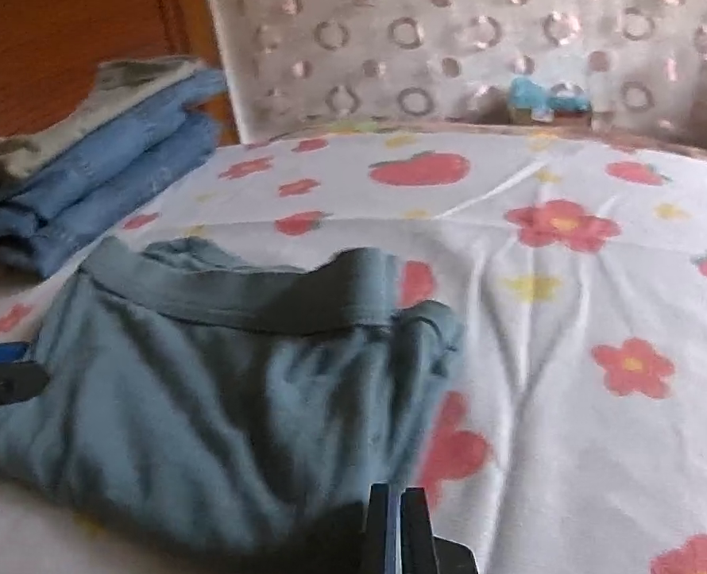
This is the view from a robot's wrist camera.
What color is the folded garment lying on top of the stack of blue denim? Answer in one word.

Beige

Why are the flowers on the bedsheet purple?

The flowers on the sheet are actually pinkish-red, not purple.

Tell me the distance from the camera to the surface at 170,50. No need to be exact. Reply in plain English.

Measured from the camera, the surface at 170,50 is 119 cm away.

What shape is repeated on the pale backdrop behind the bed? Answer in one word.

Circles

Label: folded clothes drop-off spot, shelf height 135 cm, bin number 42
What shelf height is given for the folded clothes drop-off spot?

The shelf height given is 135 cm.

